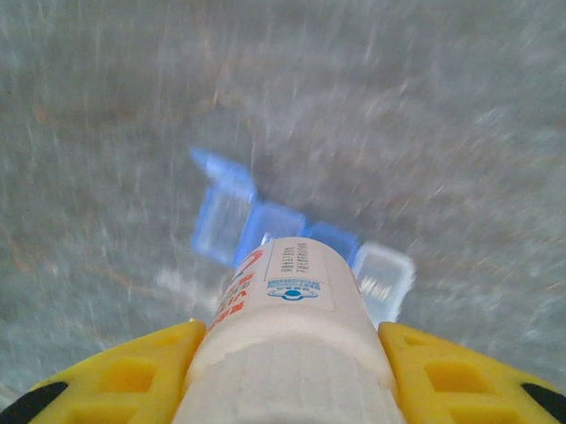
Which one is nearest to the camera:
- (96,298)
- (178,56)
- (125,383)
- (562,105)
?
(125,383)

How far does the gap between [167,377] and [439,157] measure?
0.172 m

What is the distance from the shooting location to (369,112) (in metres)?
0.196

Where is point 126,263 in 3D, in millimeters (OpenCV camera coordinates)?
(-100, 33, 233)

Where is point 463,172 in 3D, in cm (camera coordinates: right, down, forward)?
(9.5, -2.1, 18.8)

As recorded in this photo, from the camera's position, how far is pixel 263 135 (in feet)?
0.686

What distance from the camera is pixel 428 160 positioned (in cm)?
19.1

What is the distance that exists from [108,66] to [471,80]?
8.36 inches

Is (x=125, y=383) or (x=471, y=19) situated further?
(x=471, y=19)

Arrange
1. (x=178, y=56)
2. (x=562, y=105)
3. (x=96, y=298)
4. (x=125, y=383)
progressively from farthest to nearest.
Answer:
1. (x=96, y=298)
2. (x=178, y=56)
3. (x=562, y=105)
4. (x=125, y=383)

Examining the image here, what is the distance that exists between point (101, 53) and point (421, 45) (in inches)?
7.53

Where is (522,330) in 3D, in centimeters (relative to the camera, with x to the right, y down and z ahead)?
(12.6, 6.2, 18.7)

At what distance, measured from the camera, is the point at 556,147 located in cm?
17.8

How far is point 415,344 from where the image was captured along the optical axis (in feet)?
0.267

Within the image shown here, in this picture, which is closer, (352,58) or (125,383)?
(125,383)

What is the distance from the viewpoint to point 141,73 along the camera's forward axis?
0.729 feet

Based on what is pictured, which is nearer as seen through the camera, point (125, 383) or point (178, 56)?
point (125, 383)

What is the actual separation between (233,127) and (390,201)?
9.9 centimetres

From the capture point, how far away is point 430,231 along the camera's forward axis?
0.194 meters

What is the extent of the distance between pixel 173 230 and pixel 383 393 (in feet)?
0.607

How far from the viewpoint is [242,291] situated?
87mm

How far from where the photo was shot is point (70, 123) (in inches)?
9.25

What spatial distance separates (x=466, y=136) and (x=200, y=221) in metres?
0.156
